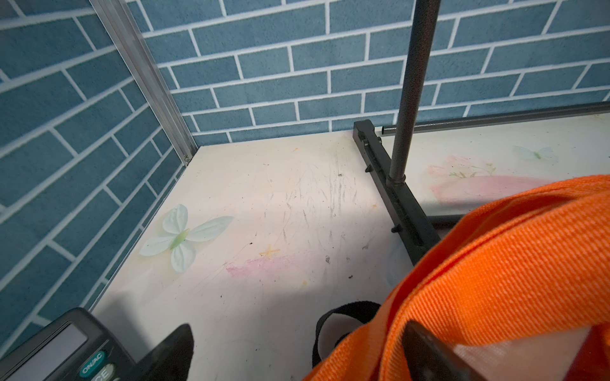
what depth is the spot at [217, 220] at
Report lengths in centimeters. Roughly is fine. I'd estimate 28 cm.
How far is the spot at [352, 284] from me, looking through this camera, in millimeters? 198 mm or so.
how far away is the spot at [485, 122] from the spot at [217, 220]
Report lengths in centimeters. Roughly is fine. It comes to 43 cm.
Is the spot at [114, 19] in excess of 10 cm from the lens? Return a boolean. True
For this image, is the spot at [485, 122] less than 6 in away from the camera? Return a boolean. False
